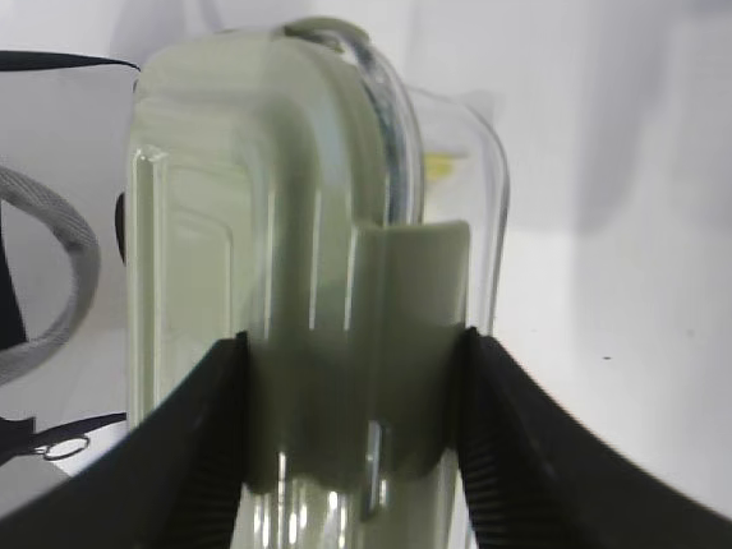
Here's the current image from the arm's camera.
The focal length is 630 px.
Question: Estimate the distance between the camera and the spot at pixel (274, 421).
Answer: About 11.3 cm.

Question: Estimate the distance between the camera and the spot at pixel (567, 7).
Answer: About 24.1 cm.

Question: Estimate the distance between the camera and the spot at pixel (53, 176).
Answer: About 34.8 cm.

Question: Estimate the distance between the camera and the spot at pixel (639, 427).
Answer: About 23.9 cm.

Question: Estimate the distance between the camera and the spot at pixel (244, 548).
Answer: About 12.6 cm.

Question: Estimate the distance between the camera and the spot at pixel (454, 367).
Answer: About 11.3 cm.

